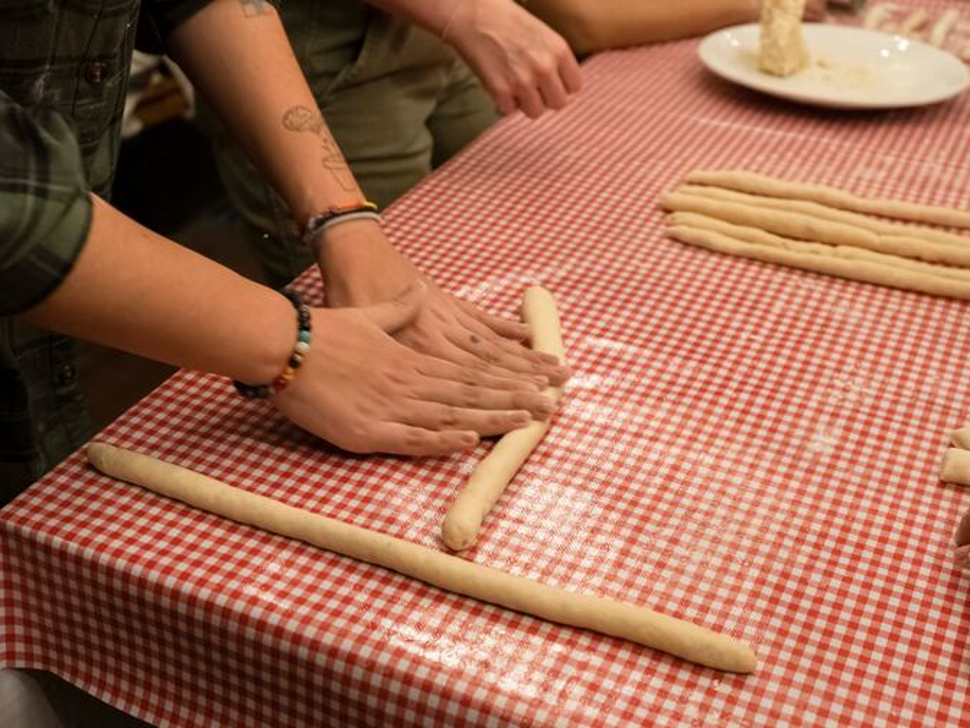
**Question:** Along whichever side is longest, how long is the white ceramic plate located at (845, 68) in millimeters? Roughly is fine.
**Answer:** Roughly 271 millimetres.

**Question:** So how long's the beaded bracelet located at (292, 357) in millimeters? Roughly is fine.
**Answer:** Roughly 65 millimetres.

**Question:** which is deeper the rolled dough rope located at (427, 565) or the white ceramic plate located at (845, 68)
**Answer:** The white ceramic plate.

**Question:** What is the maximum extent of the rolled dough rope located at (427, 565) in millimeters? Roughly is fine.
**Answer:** Roughly 408 millimetres.

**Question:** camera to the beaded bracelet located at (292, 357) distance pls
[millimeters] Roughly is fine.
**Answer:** Roughly 1083 millimetres.

